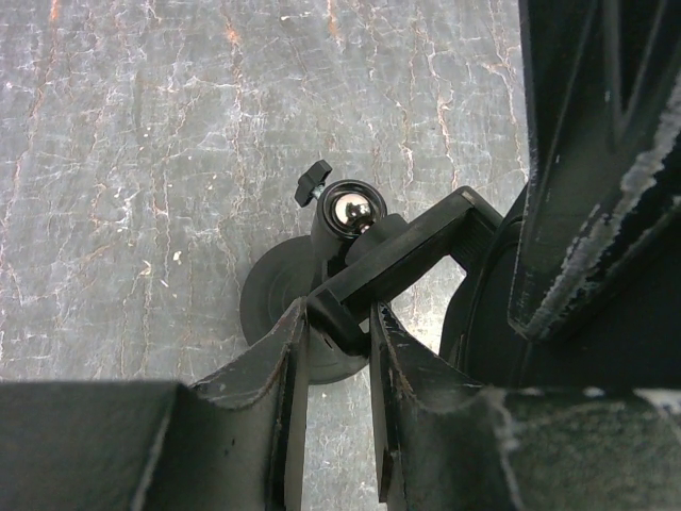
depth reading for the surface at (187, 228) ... 33 centimeters
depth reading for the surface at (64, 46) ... 38 centimeters
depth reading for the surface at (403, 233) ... 14 centimeters
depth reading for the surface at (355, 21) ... 43 centimeters
